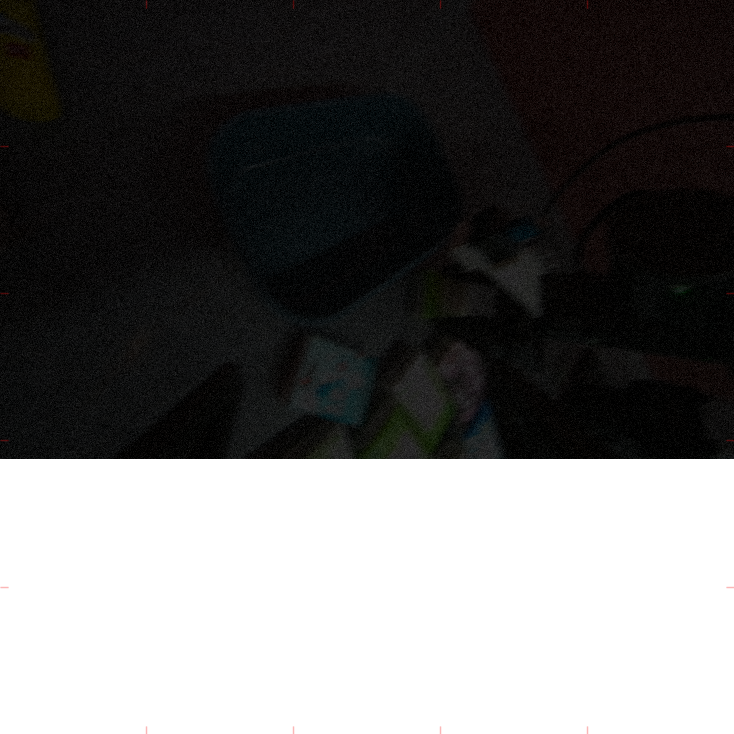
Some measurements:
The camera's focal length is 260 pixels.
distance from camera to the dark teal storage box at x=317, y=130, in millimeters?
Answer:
268 millimeters or so.
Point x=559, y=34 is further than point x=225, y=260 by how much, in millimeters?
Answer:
Point x=559, y=34 is farther by 306 millimeters.
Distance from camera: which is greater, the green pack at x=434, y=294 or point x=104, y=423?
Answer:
That's the green pack at x=434, y=294.
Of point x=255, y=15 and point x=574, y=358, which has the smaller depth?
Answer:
Point x=255, y=15 is closer.
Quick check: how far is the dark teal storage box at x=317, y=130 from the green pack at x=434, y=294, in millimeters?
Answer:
Somewhere around 213 millimeters.
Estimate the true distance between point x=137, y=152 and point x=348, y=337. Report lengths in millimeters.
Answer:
Somewhere around 240 millimeters.
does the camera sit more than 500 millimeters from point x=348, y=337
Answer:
Nope
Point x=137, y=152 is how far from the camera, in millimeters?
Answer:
209 millimeters.
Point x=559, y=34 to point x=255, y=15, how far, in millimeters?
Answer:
Around 595 millimeters, point to point.
